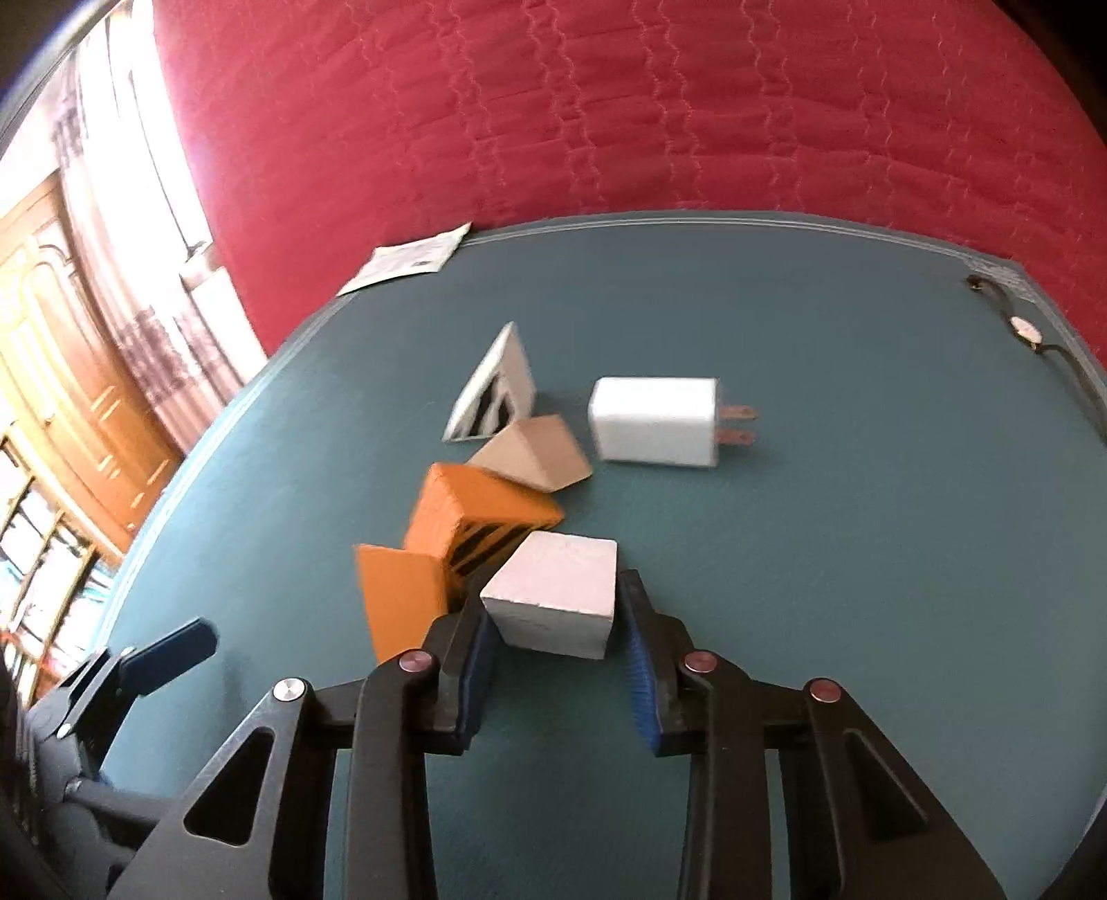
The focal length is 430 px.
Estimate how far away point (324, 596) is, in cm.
15.4
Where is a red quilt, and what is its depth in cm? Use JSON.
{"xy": [340, 129], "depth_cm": 35.1}
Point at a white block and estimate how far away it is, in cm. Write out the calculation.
Location: (551, 598)
Edge pixels: (486, 583), (614, 601)
Span in pixels = sqrt((614 - 486)^2 + (601 - 583)^2) = 129 px
Real span ≈ 3.2 cm
Depth = focal length * real span / span in pixels = 430 * 3.2 / 129 = 10.7 cm
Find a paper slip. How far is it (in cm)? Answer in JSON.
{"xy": [416, 257], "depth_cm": 40.0}
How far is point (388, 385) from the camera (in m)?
0.248
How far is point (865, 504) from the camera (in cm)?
12.3
